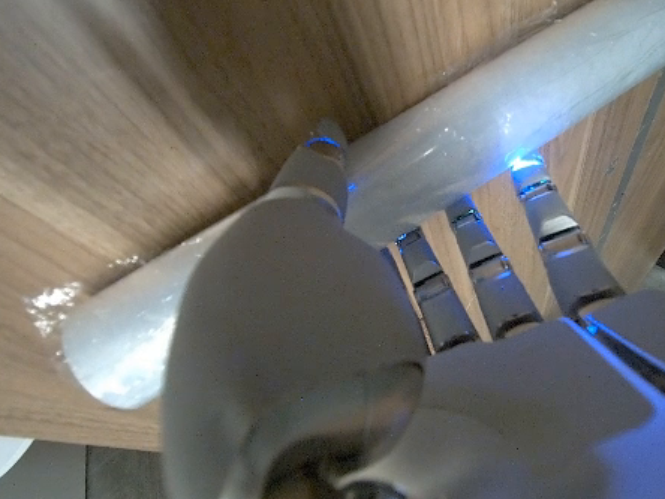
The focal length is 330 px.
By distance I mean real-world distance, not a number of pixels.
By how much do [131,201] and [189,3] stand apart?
6.7cm

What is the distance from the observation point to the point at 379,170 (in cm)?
13.2

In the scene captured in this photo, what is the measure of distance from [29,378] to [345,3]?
200mm

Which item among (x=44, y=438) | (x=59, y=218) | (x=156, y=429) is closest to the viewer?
(x=59, y=218)

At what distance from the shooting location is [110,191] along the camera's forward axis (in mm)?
132

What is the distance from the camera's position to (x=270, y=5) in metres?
0.114

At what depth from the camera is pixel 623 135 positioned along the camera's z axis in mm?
256

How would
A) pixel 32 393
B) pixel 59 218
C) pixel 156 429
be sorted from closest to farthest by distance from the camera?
pixel 59 218 → pixel 32 393 → pixel 156 429

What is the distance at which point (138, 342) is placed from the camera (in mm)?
133

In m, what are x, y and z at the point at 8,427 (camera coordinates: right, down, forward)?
(-0.154, 0.080, 0.182)

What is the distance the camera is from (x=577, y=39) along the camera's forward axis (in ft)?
0.442

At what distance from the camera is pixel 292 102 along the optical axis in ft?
0.447

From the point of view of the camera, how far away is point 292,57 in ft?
0.413

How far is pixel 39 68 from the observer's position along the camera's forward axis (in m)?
0.105

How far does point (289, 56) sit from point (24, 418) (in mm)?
202

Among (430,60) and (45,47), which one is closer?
(45,47)

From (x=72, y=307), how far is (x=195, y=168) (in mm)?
77

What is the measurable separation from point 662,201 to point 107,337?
24.00 inches

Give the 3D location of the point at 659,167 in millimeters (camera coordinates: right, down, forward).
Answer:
(367, -85, 327)

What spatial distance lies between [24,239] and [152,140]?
5.4cm

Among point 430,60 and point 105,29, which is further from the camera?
point 430,60

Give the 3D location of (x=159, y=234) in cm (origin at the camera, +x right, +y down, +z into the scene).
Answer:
(-7.0, -0.5, 14.9)

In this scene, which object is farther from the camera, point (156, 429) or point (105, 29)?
point (156, 429)
